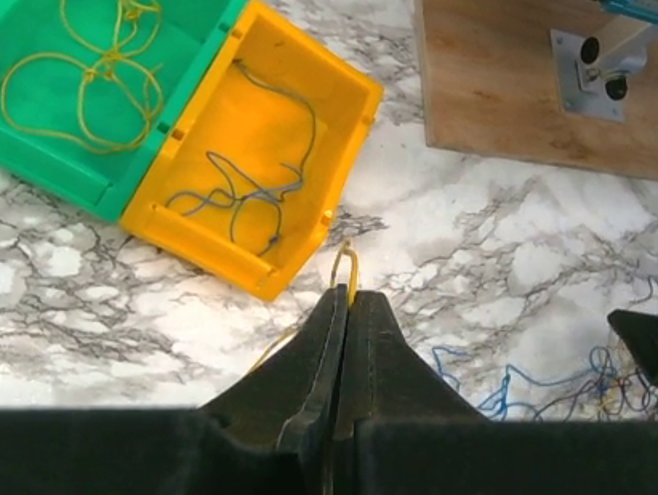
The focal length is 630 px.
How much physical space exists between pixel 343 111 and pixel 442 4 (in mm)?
201

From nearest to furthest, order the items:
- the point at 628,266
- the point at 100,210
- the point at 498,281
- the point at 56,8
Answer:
the point at 100,210
the point at 56,8
the point at 498,281
the point at 628,266

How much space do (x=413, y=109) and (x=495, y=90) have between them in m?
0.10

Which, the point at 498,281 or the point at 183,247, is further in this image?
the point at 498,281

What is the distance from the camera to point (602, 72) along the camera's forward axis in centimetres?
63.6

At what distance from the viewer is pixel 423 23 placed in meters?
0.60

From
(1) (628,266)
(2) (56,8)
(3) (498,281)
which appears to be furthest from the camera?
(1) (628,266)

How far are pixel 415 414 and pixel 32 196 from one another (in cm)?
42.3

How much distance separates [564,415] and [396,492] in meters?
0.62

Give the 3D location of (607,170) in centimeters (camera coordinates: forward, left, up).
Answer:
(67.7, -31.3, 8.6)

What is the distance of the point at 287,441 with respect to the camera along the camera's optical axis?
0.06 meters

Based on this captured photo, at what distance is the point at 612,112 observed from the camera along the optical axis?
691 mm

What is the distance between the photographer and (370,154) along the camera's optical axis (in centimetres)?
55.8

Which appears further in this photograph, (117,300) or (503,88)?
(503,88)

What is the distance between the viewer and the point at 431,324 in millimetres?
550

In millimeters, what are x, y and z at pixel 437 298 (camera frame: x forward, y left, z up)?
(557, -98, -46)

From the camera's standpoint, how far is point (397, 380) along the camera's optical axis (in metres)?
0.09

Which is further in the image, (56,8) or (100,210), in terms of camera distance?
(56,8)

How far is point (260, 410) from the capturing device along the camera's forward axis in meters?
0.08

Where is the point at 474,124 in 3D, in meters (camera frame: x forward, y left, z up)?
(0.602, -0.143, 0.121)

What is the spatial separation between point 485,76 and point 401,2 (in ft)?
0.37

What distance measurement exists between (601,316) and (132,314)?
464 mm

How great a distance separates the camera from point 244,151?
50.3 cm
